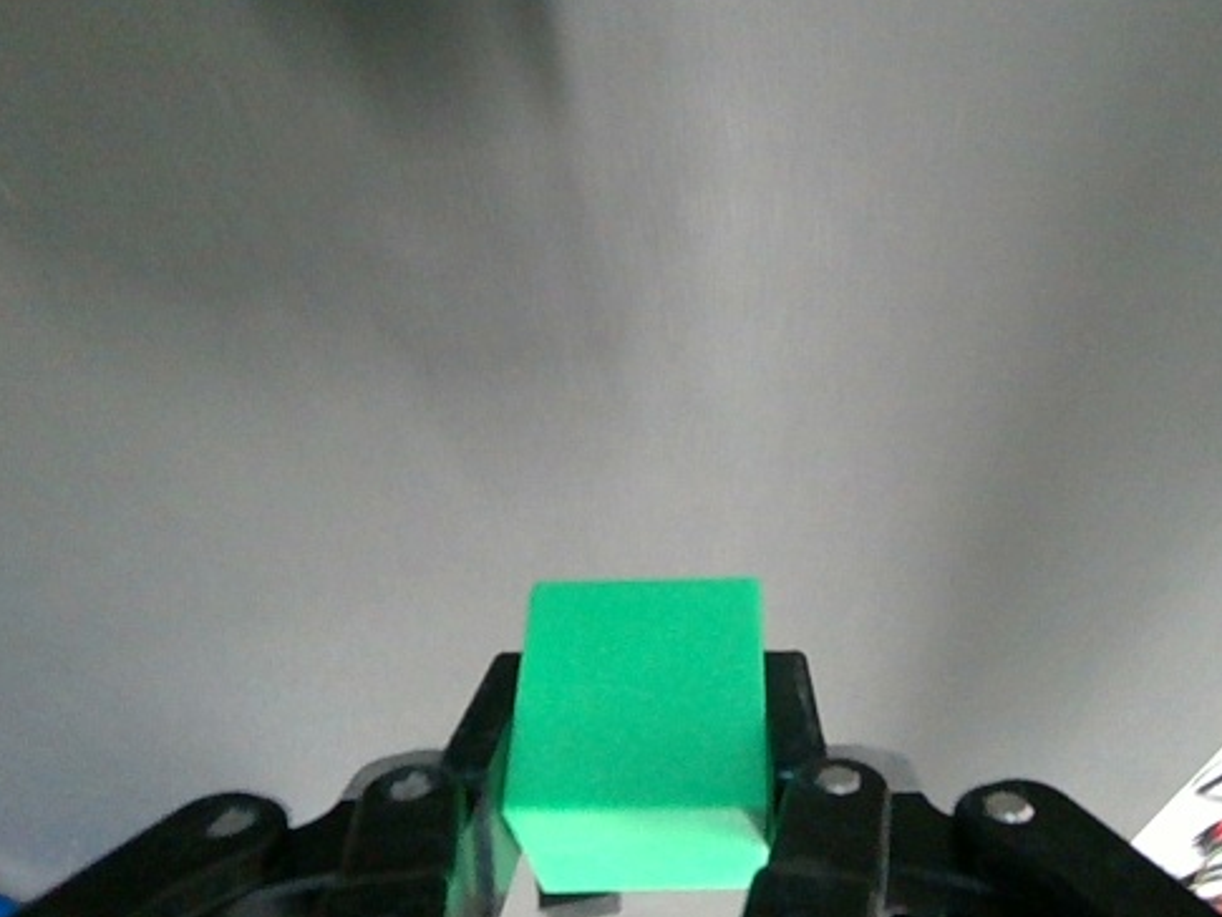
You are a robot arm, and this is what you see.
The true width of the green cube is 3.4 cm.
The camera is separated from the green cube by 12.6 cm.
